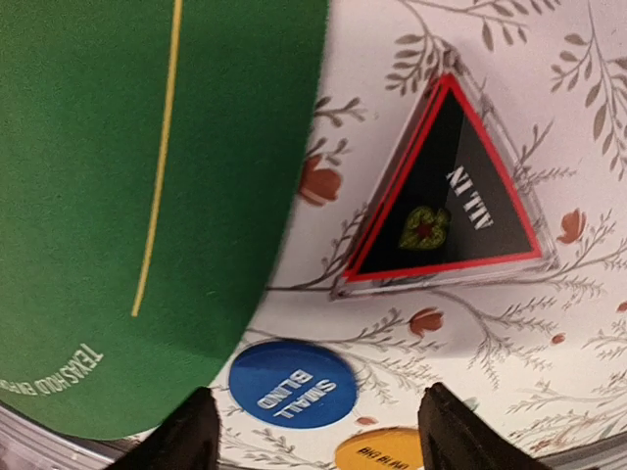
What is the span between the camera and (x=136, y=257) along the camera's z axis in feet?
0.302

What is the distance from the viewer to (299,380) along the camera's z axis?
0.110 m

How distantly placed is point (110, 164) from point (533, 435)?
8.90 inches

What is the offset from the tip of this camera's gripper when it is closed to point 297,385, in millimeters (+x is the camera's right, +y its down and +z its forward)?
(-8, 2, 17)

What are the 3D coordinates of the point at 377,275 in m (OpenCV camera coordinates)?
(0.017, 0.011, 0.088)

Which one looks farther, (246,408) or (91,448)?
(91,448)

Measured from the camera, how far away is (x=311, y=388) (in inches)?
4.36

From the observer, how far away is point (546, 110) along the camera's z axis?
0.230ft

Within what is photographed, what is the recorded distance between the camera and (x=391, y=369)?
0.109 m

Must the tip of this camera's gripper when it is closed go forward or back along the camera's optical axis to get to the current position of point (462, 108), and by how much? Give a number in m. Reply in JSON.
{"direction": "back", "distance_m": 0.026}

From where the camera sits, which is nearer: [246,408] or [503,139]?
[503,139]

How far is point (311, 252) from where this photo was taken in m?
0.091

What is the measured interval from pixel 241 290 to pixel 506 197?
0.253 ft

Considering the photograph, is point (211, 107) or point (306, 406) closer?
point (211, 107)

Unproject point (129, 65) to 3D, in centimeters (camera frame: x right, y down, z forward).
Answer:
(-4.8, -4.3, 6.9)

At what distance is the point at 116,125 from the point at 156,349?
0.079m

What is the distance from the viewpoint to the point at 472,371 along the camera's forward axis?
0.358 ft

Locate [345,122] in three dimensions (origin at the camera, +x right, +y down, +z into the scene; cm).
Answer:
(0.7, -2.6, 7.6)

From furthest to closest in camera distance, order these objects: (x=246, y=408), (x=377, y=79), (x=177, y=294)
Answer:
(x=246, y=408)
(x=177, y=294)
(x=377, y=79)

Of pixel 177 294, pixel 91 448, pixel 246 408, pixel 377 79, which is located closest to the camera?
pixel 377 79

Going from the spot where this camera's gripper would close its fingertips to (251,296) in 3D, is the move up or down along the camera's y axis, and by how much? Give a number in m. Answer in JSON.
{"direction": "up", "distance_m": 0.034}

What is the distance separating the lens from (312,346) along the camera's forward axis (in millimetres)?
105

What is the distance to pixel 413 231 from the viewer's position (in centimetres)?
8.2

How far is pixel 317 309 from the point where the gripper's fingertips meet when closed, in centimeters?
3.0

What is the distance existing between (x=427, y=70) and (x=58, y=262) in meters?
0.131

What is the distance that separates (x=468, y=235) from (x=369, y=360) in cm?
5.4

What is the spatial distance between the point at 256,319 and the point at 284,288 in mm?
16
